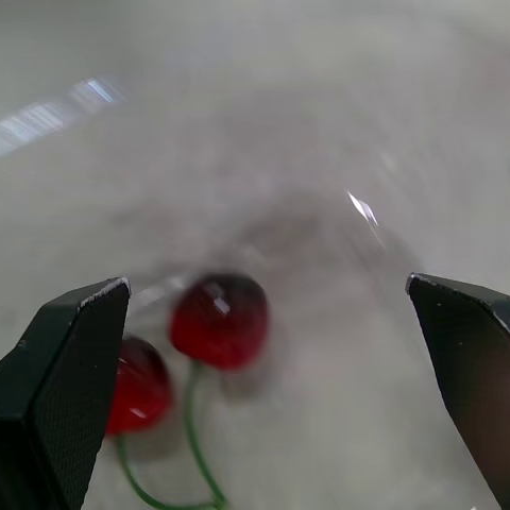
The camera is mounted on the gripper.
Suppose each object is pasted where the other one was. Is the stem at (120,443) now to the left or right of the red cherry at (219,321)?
Right.
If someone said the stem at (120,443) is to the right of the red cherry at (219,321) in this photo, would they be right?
No.
